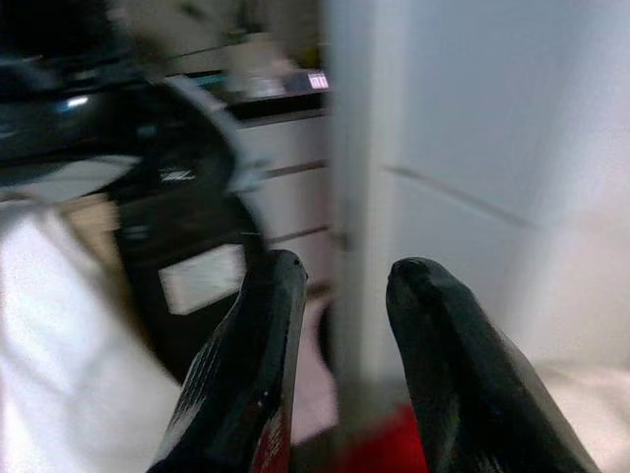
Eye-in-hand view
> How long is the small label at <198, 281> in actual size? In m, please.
0.078
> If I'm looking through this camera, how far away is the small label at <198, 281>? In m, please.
0.369
